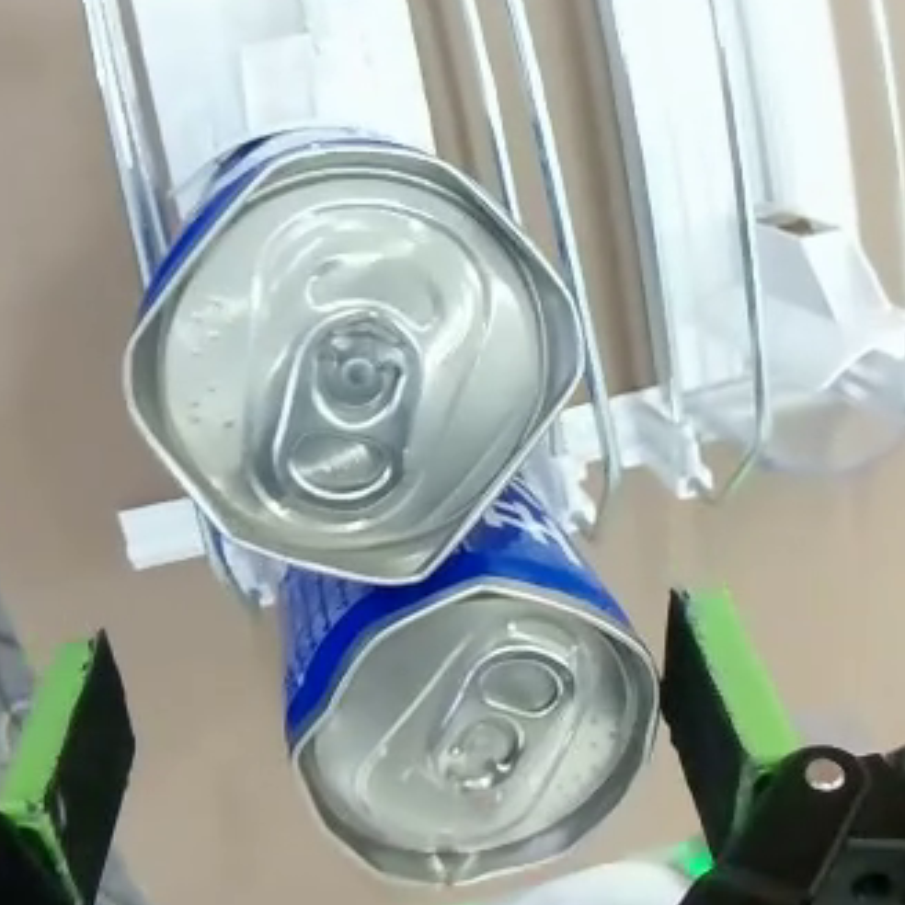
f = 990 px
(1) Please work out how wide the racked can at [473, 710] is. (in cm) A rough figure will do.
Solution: That'd be about 5 centimetres.
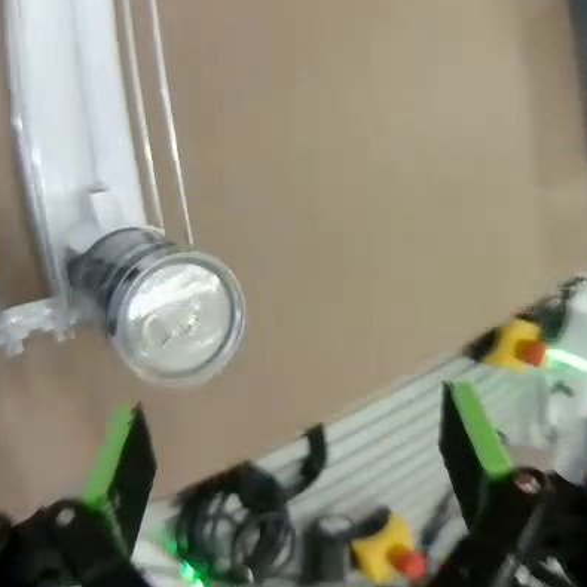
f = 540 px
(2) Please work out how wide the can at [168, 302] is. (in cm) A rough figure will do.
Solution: That'd be about 5 centimetres.
